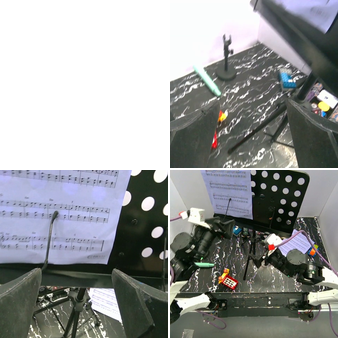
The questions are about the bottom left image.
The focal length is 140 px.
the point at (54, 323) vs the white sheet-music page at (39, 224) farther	The point at (54, 323)
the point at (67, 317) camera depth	64.1cm
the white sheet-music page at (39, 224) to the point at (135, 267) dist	20.9cm
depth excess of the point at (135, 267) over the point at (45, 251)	6.3cm
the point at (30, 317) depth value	11.4cm
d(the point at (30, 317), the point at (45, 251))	13.0cm
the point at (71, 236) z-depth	22.6cm
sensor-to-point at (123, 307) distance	11.4cm
